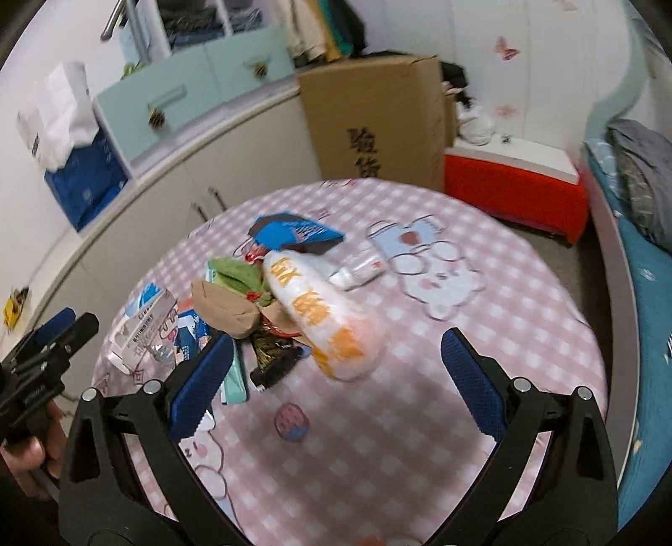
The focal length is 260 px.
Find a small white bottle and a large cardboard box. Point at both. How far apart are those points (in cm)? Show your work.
Small white bottle: at (365, 266), depth ≈ 22.5 cm
Large cardboard box: at (374, 114), depth ≈ 73.8 cm
Offset across the image ≈ 48.2 cm
Depth offset = 73.8 - 22.5 = 51.3 cm
Straight-line distance = sqrt(offset across the image^2 + depth offset^2) = sqrt(48.2^2 + 51.3^2) = 70.4 cm
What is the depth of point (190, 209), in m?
0.630
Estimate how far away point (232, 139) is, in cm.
67.4
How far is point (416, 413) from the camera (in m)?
0.149
